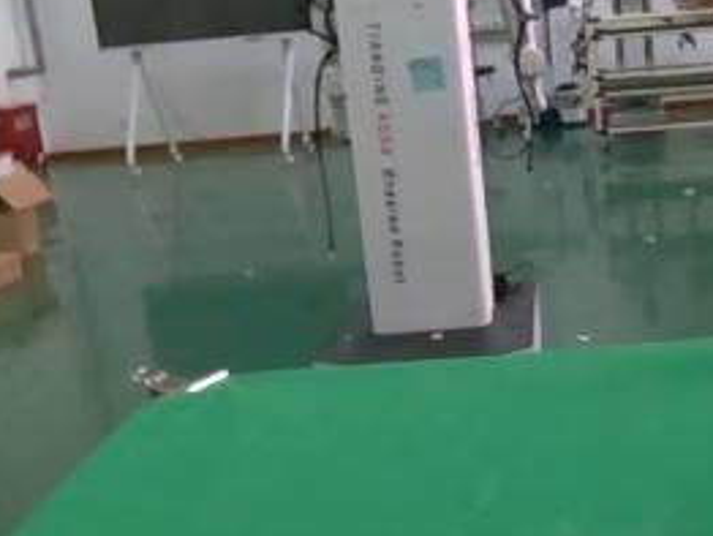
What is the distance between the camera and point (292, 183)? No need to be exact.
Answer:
approximately 19 ft
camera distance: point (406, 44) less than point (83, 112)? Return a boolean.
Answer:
true
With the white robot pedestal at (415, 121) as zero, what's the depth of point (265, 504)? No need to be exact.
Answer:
approximately -7 ft
